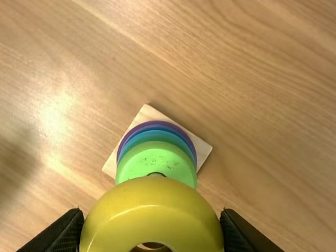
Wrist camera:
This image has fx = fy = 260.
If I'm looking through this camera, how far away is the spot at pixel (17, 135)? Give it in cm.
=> 26.9 cm.
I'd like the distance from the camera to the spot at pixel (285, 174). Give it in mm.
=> 288 mm.
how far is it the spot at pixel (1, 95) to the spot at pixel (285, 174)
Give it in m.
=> 0.325 m.
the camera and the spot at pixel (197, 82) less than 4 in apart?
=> No.
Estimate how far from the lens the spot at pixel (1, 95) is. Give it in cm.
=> 26.6 cm.
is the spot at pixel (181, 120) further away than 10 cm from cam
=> Yes.
